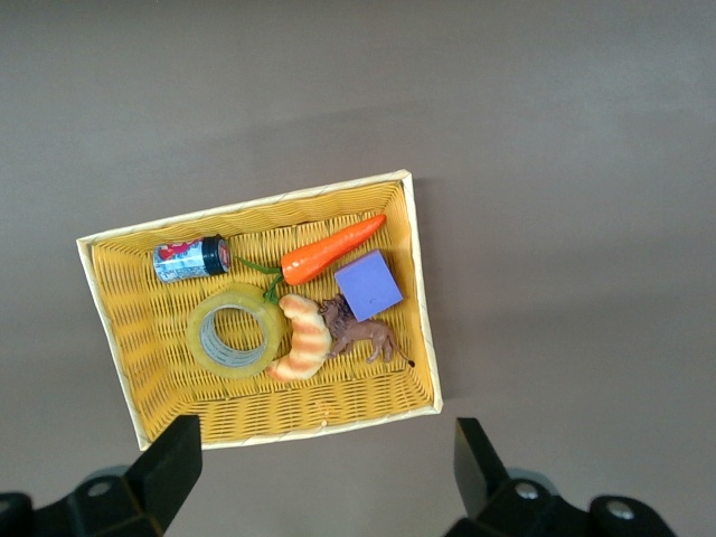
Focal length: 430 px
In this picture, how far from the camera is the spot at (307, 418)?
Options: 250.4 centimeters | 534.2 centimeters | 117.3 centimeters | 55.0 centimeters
55.0 centimeters
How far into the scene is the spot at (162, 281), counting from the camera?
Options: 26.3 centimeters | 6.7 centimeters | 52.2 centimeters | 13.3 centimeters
52.2 centimeters
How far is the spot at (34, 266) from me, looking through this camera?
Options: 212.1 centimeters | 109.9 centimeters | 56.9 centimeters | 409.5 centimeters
56.9 centimeters
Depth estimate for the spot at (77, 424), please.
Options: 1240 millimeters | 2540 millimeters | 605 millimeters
605 millimeters
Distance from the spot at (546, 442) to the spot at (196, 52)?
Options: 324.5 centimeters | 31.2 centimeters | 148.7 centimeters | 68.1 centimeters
68.1 centimeters
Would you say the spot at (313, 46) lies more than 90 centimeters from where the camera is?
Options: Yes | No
No
